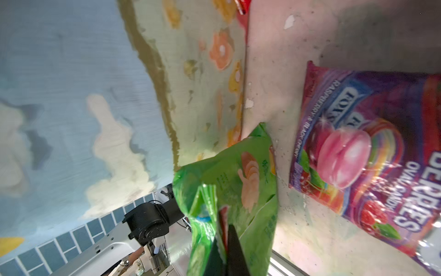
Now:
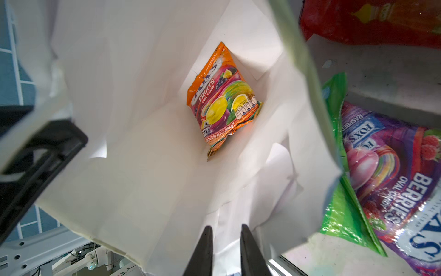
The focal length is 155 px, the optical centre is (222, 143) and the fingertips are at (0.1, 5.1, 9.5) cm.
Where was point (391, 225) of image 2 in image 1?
[406, 233]
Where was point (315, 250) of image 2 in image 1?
[324, 256]
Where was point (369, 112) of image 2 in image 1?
[349, 73]
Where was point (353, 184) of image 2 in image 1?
[343, 180]
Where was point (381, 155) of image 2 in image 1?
[373, 134]
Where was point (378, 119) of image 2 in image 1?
[362, 81]
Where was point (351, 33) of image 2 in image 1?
out of view
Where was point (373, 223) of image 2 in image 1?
[381, 230]
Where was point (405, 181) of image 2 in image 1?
[415, 168]
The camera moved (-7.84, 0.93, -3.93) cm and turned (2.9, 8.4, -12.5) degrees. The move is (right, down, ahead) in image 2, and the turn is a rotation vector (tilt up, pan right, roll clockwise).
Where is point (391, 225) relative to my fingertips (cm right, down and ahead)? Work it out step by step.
Same point in image 1: (406, 233)
Lens distortion: small
Without the rotation = (406, 233) rotated by (-2.9, -8.4, 12.5) degrees = (343, 263)
Parallax in x = 343 - 391 = -48 px
Pixels from centre = 343 - 222 = 121 px
Depth = (focal length * move right - pixels from centre * move ahead) / parallax = (155 * (-7.84) - 121 * (-3.93)) / (-48) = (-1215.2 - (-475.53)) / (-48) = -739.67 / (-48) = 15.4 cm
Right of the camera: about 16.8 cm
Down from the camera: about 7.6 cm
From the fingertips = (right, down, depth) - fingertips = (16.8, 7.6, 15.4) - (0.1, 5.1, 9.5) = (16.7, 2.5, 5.9) cm
Between the fingers? no
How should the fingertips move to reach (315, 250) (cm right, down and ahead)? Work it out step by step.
Same point in image 1: (324, 256)
Lens distortion: small
Without the rotation = (324, 256) rotated by (-2.9, -8.4, 12.5) degrees = (272, 277)
Parallax in x = 272 - 315 = -43 px
Pixels from centre = 272 - 222 = 50 px
Depth = (focal length * move right - pixels from centre * move ahead) / parallax = (155 * (-7.84) - 50 * (-3.93)) / (-43) = (-1215.2 - (-196.5)) / (-43) = -1018.7 / (-43) = 23.7 cm
Right of the camera: about 14.2 cm
Down from the camera: about 15.3 cm
From the fingertips = (right, down, depth) - fingertips = (14.2, 15.3, 23.7) - (0.1, 5.1, 9.5) = (14.1, 10.2, 14.2) cm
Between the fingers? no
